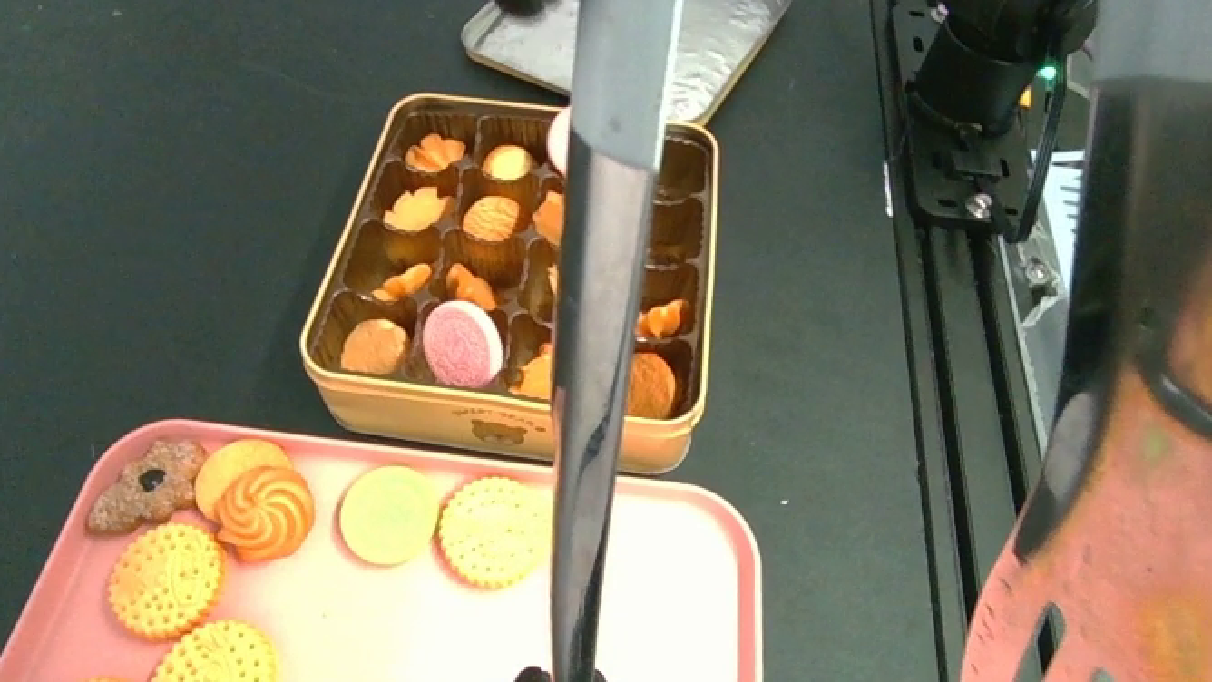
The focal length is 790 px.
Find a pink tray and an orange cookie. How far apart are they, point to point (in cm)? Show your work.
Pink tray: at (398, 639), depth ≈ 33.0 cm
Orange cookie: at (263, 512), depth ≈ 34.3 cm
Difference in the image plane ≈ 7.9 cm
Depth difference = 34.3 − 33.0 = 1.3 cm
Distance = √(difference in the image plane² + depth difference²) = √(7.9² + 1.3²) = 8.0 cm
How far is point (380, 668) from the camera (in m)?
0.323
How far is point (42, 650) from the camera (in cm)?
32.5
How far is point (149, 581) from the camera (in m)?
0.332
